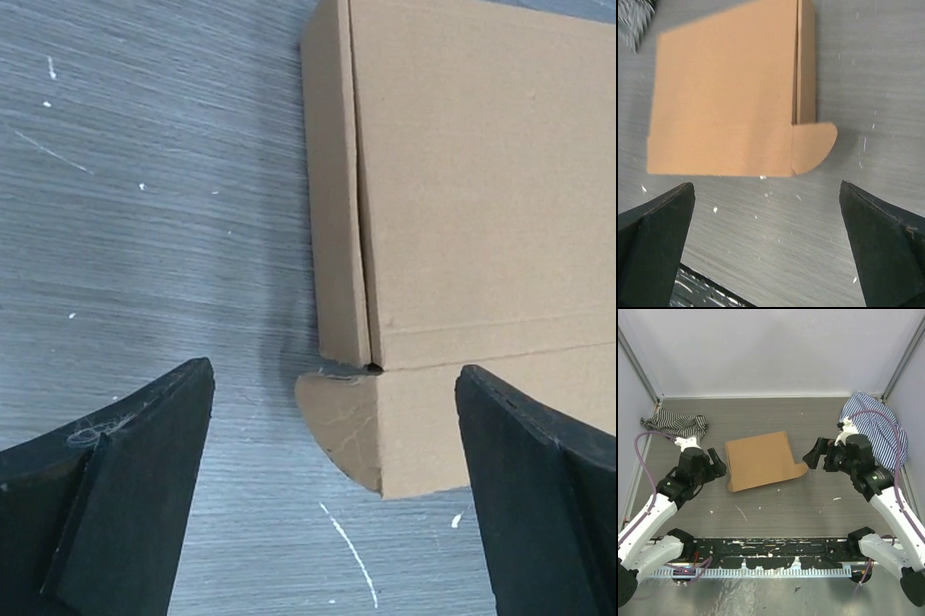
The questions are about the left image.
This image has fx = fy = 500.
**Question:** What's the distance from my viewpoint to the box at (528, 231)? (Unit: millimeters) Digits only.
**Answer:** 246

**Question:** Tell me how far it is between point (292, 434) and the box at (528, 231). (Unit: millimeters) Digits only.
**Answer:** 167

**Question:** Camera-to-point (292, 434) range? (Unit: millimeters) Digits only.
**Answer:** 285

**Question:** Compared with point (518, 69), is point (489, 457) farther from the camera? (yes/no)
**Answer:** No.

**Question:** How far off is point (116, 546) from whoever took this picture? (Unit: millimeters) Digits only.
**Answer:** 88

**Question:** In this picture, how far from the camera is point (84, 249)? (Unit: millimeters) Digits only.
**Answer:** 252

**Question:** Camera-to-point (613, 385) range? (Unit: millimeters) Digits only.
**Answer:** 258

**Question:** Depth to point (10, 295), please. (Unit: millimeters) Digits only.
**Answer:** 243

